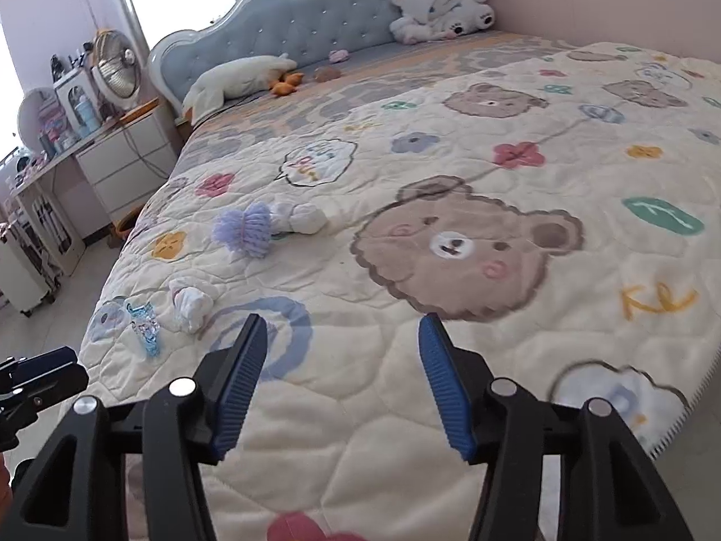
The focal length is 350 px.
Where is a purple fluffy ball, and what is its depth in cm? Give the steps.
Pixel: (240, 230)
Edge pixels: (237, 251), (249, 206)
Size in the image = sqrt((249 - 237)^2 + (251 - 206)^2) = 47 px
True size ≈ 5.5 cm
Distance from the camera = focal length * true size / size in the image = 350 * 5.5 / 47 = 41.0 cm
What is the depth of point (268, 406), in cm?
23.0
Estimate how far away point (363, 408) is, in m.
0.216
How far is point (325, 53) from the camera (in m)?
1.947
